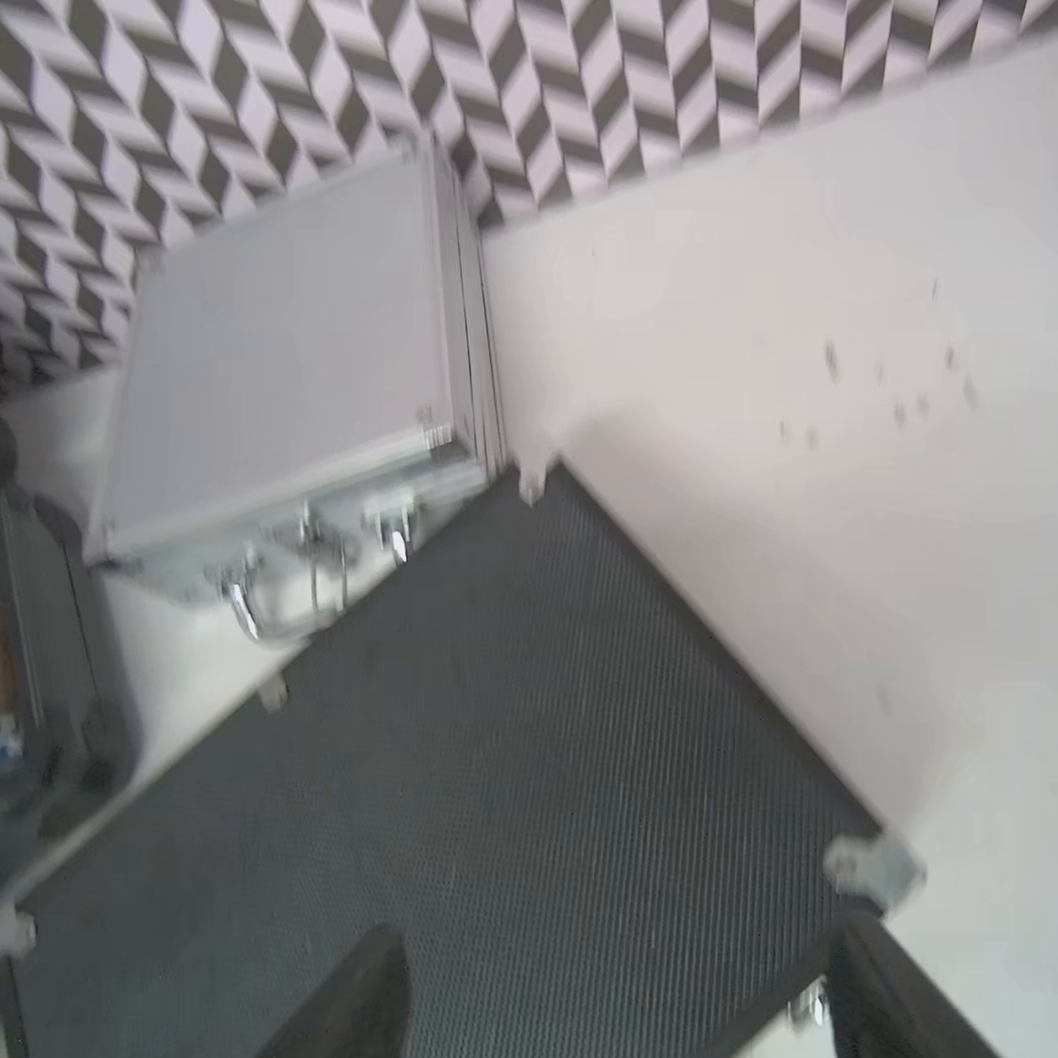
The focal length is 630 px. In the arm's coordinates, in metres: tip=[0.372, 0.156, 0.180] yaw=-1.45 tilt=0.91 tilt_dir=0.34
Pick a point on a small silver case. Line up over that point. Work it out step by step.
Small silver case: pixel (305, 433)
Spot straight below the gripper: (648, 914)
Gap right in the image: about -0.150 m
Gap up in the image: about 0.183 m
Image right, in the arm's axes = (cos(yaw), sin(yaw)) = (cos(-1.45), sin(-1.45)) = (0.121, -0.993)
Image up, in the arm's axes = (-sin(yaw), cos(yaw)) = (0.993, 0.121)
Move = gap right * image right + gap up * image up = -0.150 * (0.121, -0.993) + 0.183 * (0.993, 0.121) = (0.164, 0.171) m
Target = tip + move = (0.372, 0.156) + (0.164, 0.171) = (0.536, 0.327) m
Length of the move = sqrt(0.164^2 + 0.171^2) = 0.237 m
Lined up before the move (within 0.02 m)? 0.237 >= 0.02, so no
